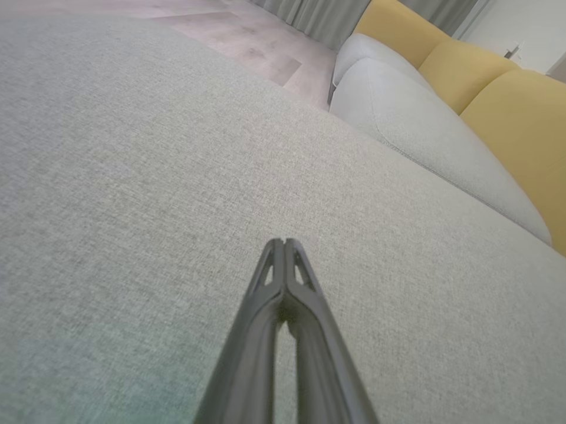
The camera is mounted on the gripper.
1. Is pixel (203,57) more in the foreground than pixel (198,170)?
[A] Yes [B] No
[B] No
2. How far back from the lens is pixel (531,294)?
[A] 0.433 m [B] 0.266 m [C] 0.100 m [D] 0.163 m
[B] 0.266 m
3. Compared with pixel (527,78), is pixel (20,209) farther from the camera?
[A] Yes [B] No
[B] No
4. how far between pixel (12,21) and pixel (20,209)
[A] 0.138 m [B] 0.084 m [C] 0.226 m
[C] 0.226 m
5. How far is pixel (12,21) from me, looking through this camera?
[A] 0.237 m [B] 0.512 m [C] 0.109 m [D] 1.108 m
[A] 0.237 m
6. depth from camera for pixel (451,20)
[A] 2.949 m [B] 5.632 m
[A] 2.949 m
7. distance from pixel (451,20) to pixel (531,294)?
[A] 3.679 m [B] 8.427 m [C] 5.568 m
[A] 3.679 m
